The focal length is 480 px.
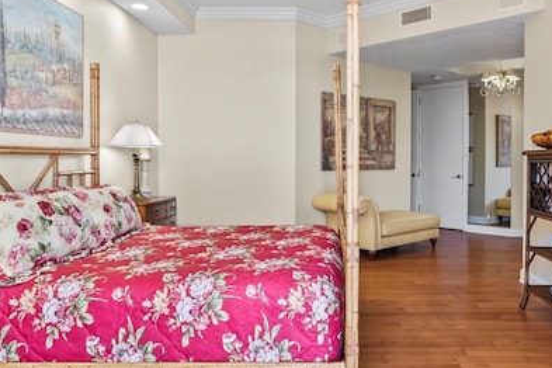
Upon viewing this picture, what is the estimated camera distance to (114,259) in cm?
277

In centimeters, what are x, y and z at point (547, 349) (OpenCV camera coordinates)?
(171, 104, 291)

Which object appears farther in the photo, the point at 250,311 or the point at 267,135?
the point at 267,135

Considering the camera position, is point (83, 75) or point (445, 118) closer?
point (83, 75)

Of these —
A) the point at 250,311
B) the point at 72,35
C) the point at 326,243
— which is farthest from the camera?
the point at 72,35

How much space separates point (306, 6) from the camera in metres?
5.20

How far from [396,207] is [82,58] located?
4.57m

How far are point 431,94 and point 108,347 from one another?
6769 millimetres

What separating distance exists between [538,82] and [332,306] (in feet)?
9.84

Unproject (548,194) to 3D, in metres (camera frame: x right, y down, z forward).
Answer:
(1.97, 0.08, 3.26)

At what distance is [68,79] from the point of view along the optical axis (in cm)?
376

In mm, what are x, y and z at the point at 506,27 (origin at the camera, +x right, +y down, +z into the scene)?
(2244, -1523, 4323)

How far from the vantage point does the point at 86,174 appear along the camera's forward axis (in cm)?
407

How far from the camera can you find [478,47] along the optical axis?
515 centimetres

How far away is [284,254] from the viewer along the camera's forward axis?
8.89ft

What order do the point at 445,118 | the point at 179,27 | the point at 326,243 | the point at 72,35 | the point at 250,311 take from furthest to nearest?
the point at 445,118
the point at 179,27
the point at 72,35
the point at 326,243
the point at 250,311

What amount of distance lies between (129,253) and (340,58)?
13.1 ft

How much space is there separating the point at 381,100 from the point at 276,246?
4.20m

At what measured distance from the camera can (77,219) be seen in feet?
9.83

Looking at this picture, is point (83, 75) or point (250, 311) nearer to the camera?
point (250, 311)

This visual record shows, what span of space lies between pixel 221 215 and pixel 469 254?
9.88ft

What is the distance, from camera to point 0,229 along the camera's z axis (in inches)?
95.9

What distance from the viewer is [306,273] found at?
2288 millimetres
